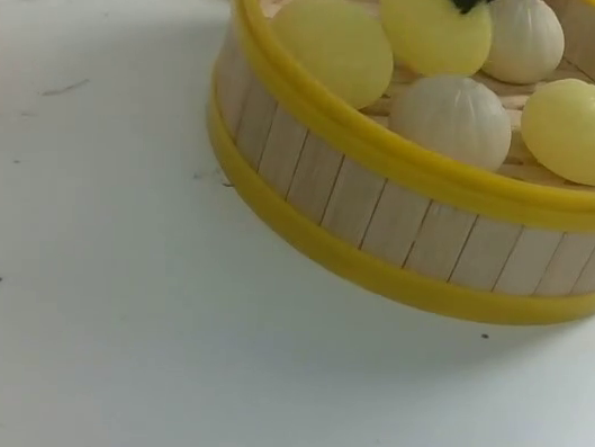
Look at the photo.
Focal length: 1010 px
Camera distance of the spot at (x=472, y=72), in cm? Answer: 47.5 cm.
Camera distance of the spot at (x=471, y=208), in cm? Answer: 36.9 cm.
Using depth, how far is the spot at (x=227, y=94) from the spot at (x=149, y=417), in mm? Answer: 154 mm.
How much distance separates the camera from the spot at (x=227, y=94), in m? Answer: 0.432 m.
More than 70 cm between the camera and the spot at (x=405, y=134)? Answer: No.
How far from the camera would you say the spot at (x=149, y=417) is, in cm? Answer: 33.0 cm.
